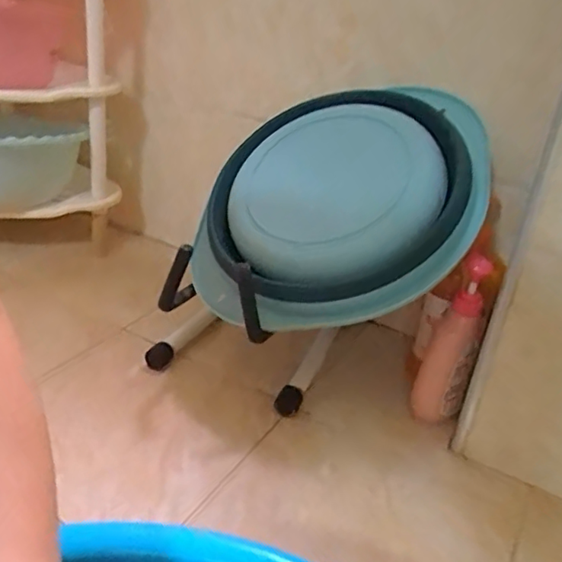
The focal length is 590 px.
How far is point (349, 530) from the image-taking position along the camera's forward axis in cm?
59.6

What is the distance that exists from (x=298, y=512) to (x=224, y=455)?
0.120 m

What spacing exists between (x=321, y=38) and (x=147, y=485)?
2.203ft

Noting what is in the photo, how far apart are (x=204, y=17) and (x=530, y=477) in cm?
83.7

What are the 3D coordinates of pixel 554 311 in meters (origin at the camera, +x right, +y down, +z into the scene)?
(0.305, 0.034, 0.657)

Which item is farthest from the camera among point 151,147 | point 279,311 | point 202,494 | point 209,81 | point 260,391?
point 151,147

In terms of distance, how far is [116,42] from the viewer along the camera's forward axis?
100.7 cm

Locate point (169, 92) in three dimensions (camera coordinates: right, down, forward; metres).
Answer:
(-0.199, -0.337, 1.051)

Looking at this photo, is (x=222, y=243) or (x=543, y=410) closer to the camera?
(x=543, y=410)

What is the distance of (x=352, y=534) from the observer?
592 mm

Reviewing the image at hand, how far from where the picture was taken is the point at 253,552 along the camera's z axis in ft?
1.248

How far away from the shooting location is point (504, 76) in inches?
31.49

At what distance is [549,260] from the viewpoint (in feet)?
2.152

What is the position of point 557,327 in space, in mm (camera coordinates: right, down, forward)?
(306, 52, 653)

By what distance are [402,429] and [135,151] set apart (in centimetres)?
71.7

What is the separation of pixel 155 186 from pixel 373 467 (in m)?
0.689

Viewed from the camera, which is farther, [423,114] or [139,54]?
[139,54]

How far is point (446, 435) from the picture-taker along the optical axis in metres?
0.737

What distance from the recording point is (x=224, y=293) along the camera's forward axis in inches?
28.60

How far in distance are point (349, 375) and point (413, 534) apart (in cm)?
28.2

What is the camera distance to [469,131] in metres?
0.741

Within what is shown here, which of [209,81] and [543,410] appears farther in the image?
[209,81]

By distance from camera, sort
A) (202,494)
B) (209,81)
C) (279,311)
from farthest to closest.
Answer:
1. (209,81)
2. (279,311)
3. (202,494)
